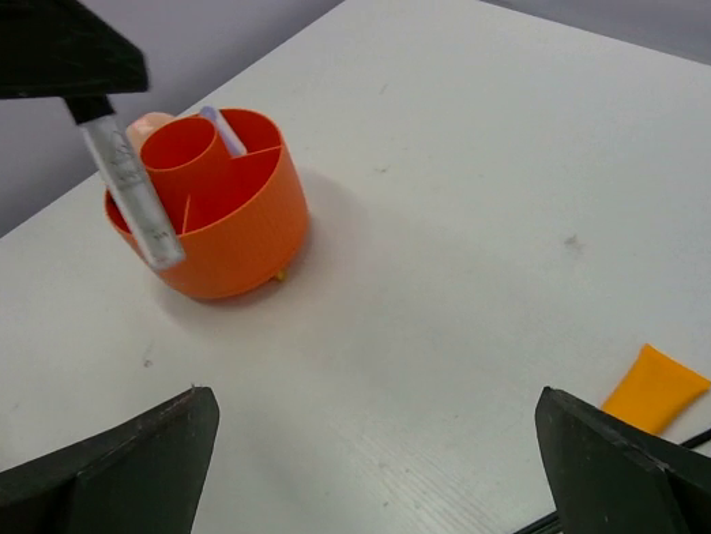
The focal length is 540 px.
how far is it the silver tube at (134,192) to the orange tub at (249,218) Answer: 19.5 cm
